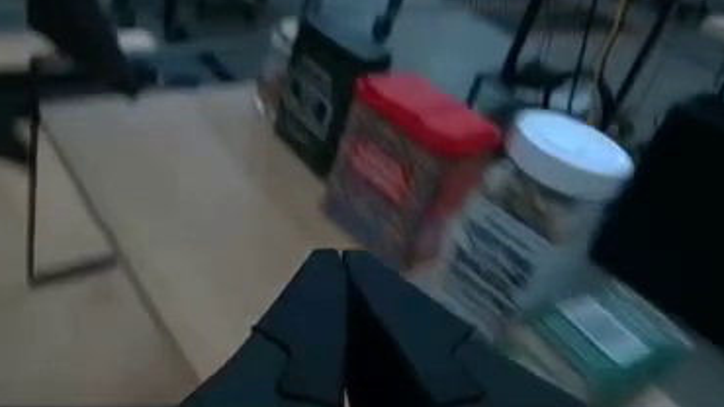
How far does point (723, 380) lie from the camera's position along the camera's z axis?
1.89 m

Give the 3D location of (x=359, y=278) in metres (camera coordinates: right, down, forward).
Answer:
(-0.001, 0.011, 0.093)

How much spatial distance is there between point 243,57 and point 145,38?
6.317 ft

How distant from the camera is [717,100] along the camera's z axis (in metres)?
2.00

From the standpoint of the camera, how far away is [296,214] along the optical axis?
34.9cm

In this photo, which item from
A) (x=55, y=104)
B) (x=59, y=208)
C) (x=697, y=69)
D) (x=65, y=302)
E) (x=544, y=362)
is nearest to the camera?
(x=544, y=362)

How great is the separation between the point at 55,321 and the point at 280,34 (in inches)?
9.71

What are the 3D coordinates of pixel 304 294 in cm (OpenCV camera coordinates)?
(-0.8, 1.2, 8.6)

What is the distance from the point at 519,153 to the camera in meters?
0.26

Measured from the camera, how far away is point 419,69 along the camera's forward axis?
3013mm

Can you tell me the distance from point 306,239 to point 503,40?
3.59 m

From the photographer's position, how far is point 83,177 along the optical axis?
1.058ft

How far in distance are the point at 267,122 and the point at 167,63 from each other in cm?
35.9

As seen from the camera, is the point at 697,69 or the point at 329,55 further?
the point at 697,69

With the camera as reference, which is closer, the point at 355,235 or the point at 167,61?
the point at 355,235

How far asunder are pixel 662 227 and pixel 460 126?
1.84m

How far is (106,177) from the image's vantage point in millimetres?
328

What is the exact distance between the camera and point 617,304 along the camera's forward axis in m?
0.29

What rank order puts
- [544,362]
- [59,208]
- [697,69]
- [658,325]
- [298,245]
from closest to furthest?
[544,362] → [658,325] → [298,245] → [59,208] → [697,69]

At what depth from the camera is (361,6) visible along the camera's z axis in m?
3.46

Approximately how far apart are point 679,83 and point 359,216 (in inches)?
128.27

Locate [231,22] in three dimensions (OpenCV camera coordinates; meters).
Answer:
(-0.618, -0.858, 2.925)
